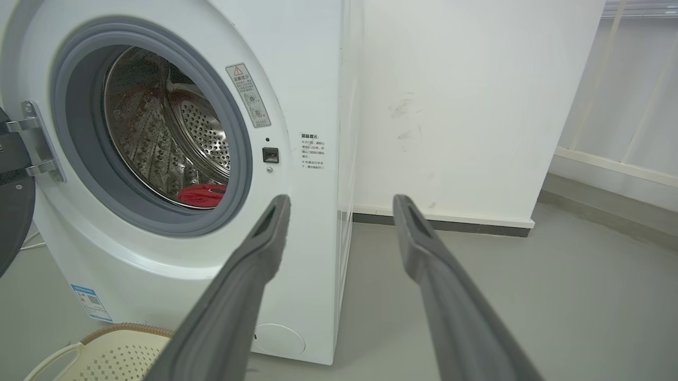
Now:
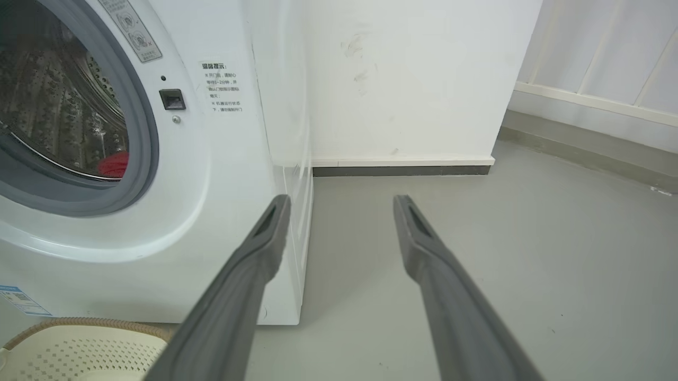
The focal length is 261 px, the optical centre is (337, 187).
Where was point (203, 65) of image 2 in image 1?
[302, 135]
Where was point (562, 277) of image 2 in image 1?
[605, 353]
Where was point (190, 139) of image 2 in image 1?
[276, 185]
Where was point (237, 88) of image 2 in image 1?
[323, 152]
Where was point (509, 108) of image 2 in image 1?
[551, 172]
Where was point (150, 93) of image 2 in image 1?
[255, 148]
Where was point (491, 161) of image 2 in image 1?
[531, 224]
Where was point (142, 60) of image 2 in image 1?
[255, 126]
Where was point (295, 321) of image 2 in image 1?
[329, 362]
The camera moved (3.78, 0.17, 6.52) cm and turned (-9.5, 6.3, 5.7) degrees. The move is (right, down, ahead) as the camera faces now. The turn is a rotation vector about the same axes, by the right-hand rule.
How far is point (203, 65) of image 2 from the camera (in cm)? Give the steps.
Same point in image 1: (302, 135)
Lens distortion: small
With the camera's turn undone = (302, 135) rotated by (9.5, -6.3, -5.7) degrees = (262, 92)
Disparity in x = 262 - 203 = 59 px
Pixels from centre = 262 - 337 = -75 px
Depth = (focal length * move right - pixels from centre * move ahead) / disparity = (261 * 3.78 - (-75) * 6.52) / 59 = (986.58 - (-489)) / 59 = 1475.58 / 59 = 25.0 cm
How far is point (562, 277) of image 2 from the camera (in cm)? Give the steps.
Same point in image 1: (605, 353)
Lens distortion: too large to triangulate
Depth by eye ~ 63.2 cm
